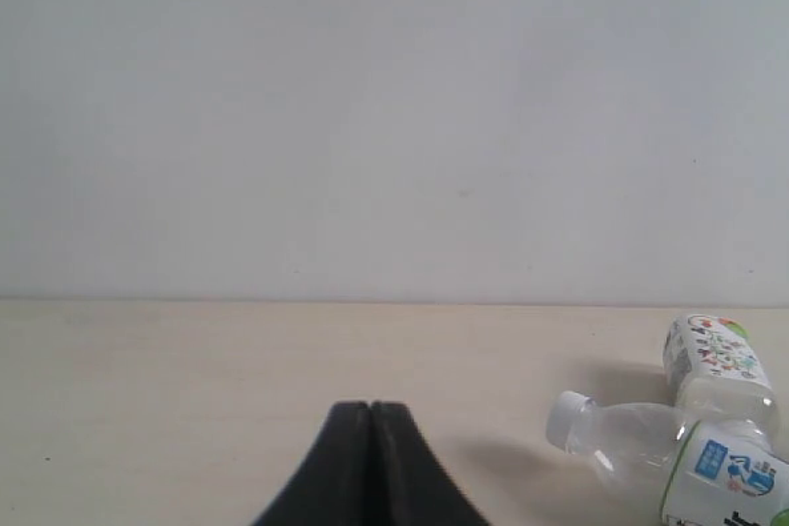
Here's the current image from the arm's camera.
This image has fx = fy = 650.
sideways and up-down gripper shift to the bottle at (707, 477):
Right by 17.8 centimetres / down by 15.2 centimetres
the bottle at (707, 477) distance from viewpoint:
35.2 centimetres
